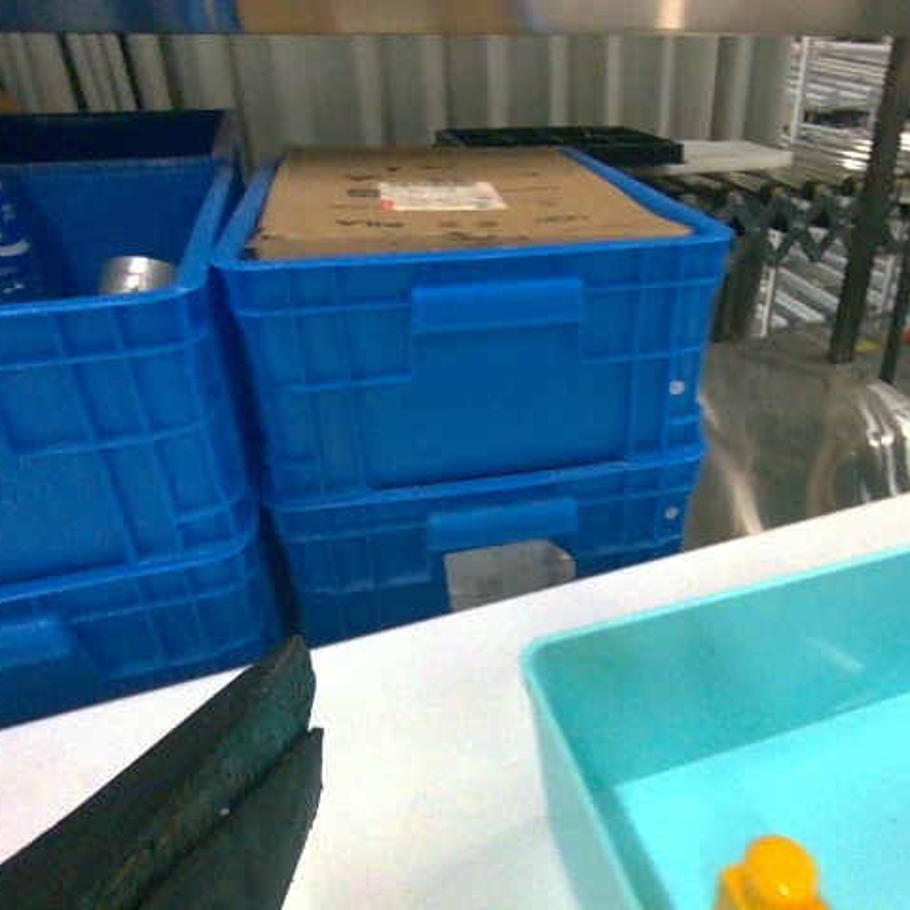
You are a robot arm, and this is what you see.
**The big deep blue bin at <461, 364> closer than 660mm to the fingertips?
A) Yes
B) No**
A) Yes

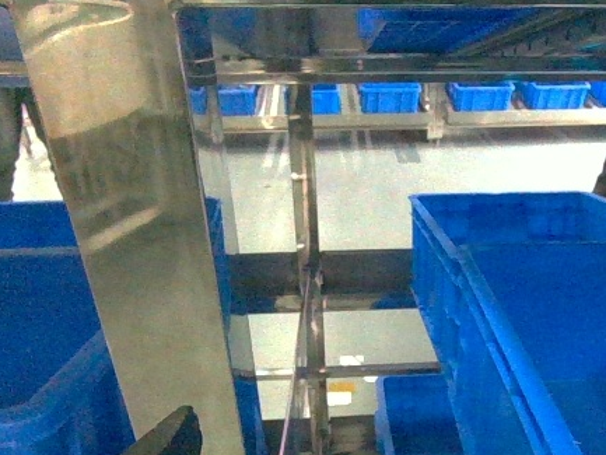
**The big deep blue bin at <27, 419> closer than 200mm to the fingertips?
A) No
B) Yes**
A) No

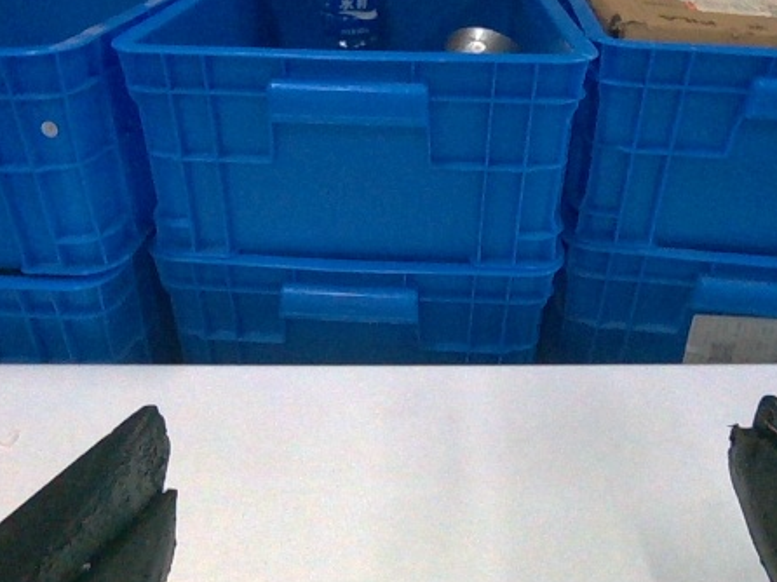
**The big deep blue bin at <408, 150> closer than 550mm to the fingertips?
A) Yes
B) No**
A) Yes

